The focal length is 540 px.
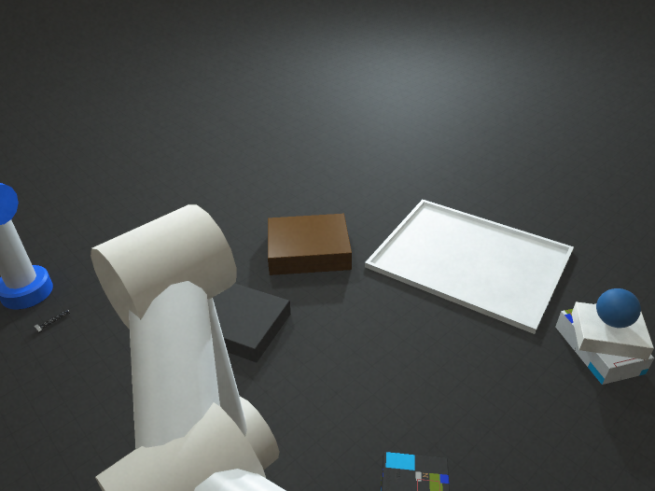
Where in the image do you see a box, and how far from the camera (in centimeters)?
(308, 245), 97.8 centimeters

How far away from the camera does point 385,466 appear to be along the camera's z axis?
59.8 centimetres

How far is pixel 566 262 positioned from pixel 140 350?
84.1 centimetres

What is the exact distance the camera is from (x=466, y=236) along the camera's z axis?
1.055m

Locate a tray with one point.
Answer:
(474, 263)

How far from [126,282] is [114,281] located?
22 mm

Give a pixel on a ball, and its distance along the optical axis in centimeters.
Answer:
(619,308), 74.7 centimeters

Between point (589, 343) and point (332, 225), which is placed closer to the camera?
point (589, 343)

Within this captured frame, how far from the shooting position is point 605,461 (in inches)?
27.04

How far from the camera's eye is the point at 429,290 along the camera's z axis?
3.060 ft

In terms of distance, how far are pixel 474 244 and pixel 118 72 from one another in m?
1.367

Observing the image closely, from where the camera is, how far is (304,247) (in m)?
0.972

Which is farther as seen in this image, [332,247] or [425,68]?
[425,68]

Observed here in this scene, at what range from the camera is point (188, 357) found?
1.160ft

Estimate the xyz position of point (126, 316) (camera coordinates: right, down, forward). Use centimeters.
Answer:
(-14.7, 5.2, 39.3)

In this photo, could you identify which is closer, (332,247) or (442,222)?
(332,247)

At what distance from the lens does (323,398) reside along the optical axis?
0.767m

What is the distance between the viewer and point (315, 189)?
1.205 m

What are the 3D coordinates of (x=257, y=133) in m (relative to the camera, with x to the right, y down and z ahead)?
(-0.187, -0.299, 1.427)

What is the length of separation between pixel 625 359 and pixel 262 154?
901 mm
